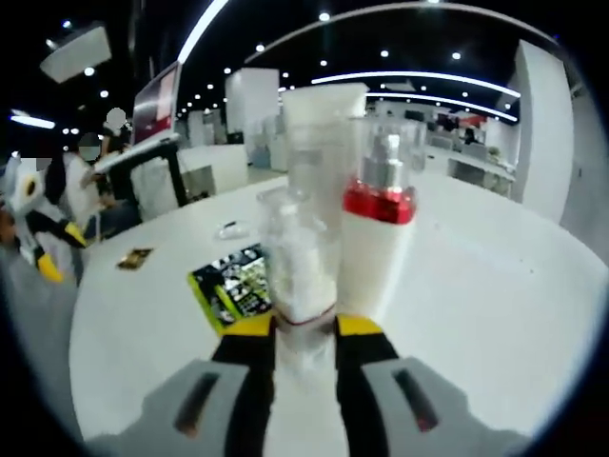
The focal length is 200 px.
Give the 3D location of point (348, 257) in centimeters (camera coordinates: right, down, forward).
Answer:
(2.3, 1.6, 10.4)

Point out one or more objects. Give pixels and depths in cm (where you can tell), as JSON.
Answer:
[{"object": "red-collared pump bottle", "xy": [376, 238], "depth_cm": 9.1}, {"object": "tall white tube", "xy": [319, 143], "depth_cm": 11.0}, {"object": "clear-capped bottle", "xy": [297, 276]}]

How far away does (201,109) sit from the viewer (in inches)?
165.20

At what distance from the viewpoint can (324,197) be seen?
0.118m

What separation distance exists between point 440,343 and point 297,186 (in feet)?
0.601

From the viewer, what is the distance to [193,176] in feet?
5.824

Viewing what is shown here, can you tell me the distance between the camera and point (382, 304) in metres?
0.114

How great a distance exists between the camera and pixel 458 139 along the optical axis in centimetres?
253.0

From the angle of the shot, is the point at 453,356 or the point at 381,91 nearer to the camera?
the point at 453,356

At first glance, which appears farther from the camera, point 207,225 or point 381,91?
point 381,91

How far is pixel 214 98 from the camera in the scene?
13.919 feet

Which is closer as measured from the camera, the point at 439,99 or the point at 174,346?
the point at 174,346

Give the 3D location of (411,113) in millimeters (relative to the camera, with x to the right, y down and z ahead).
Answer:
(2918, -3118, 4245)

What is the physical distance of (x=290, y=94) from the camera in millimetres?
107

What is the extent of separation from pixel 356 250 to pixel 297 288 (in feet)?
0.116

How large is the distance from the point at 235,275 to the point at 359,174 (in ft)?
0.612

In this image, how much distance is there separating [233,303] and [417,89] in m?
6.291

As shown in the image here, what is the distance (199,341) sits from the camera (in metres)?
0.144
